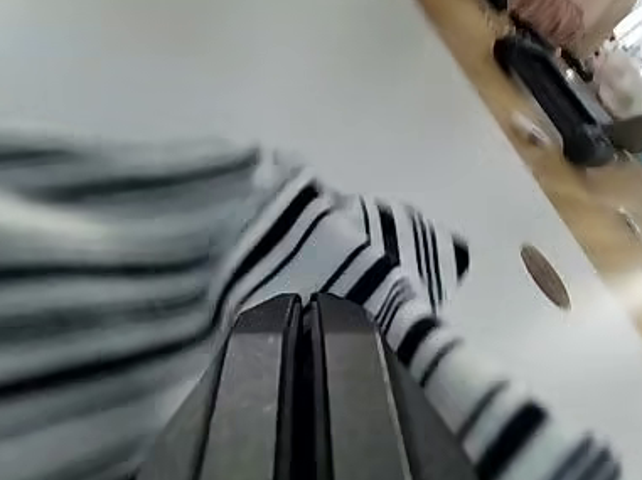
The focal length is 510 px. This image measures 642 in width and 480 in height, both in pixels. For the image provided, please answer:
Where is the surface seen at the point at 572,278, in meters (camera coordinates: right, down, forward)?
(0.183, 0.029, 0.375)

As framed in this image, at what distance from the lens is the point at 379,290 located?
5.45 inches

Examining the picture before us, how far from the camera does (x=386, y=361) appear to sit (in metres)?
0.072

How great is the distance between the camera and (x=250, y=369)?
0.237ft

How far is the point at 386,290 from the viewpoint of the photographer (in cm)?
14.0

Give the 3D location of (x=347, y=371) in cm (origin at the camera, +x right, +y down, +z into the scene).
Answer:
(0.4, 1.8, 6.9)

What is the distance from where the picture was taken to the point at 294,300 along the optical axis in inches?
3.86

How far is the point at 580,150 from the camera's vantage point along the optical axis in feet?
2.057

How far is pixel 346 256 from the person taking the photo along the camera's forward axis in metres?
0.140

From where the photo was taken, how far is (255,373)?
7.1 cm

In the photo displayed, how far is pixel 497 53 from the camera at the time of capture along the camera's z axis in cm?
66.7
